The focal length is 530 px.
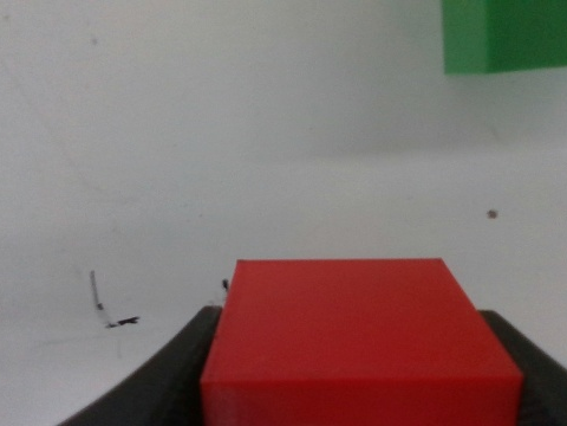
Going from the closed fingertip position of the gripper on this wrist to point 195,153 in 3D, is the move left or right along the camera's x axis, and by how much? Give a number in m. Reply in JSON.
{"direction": "left", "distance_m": 0.045}

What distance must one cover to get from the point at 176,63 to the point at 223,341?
0.118m

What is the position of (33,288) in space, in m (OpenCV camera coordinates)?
(-0.095, 0.029, 0.211)

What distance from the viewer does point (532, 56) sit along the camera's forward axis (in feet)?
0.454

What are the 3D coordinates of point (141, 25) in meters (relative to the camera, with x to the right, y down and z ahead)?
(-0.047, -0.062, 0.182)

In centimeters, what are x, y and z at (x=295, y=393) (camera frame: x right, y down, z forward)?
(0.2, 2.8, 8.5)

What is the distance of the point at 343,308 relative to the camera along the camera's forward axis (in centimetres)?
10.6

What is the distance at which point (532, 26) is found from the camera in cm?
13.6

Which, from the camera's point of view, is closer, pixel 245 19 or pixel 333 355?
pixel 333 355

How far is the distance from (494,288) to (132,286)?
0.451 ft

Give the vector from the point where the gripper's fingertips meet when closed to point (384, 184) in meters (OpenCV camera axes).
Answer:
(0.023, -0.042, 0.073)

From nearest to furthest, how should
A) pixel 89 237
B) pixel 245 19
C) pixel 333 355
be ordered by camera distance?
pixel 333 355
pixel 245 19
pixel 89 237

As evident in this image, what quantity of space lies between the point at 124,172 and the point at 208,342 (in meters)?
0.111

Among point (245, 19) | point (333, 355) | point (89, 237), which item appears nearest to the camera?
point (333, 355)

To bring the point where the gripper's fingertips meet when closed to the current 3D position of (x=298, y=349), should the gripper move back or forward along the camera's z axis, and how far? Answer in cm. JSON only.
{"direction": "back", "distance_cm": 2.7}

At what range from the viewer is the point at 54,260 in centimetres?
20.7

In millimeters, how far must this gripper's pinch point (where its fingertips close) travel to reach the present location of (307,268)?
23

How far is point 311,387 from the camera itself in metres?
0.084

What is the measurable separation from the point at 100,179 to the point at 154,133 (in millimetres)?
26

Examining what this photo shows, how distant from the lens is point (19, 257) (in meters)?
0.207

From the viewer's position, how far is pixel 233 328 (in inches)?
3.92

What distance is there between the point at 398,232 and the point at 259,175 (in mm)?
55

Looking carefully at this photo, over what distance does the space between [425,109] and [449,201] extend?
0.114 ft

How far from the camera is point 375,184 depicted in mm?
192

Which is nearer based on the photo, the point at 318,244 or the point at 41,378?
the point at 318,244

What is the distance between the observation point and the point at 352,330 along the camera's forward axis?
0.097m

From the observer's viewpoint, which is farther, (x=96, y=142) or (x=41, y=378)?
(x=41, y=378)
